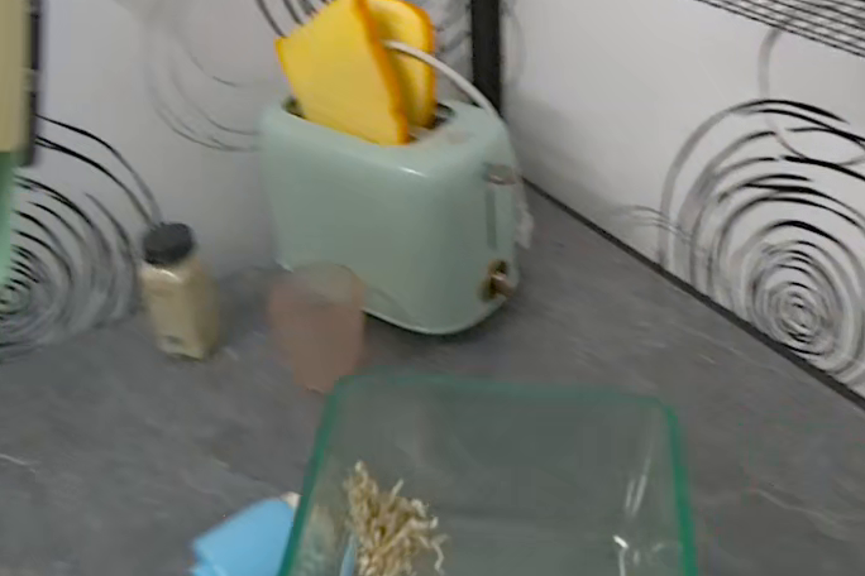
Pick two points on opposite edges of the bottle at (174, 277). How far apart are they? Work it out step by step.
True size ≈ 11.2 cm
Opposite edges: (160, 224), (196, 358)
Size in the image = √((196 - 160)² + (358 - 224)²) = 139 px
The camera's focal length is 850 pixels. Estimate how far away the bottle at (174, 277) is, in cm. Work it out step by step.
Depth = focal length · true size / size in the image = 850 · 11.2 / 139 = 68.5 cm
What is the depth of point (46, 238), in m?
0.80
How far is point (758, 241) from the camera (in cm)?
75.9
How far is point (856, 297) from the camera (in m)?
0.69
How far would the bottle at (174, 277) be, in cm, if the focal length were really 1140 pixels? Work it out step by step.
Depth = focal length · true size / size in the image = 1140 · 11.2 / 139 = 91.9 cm
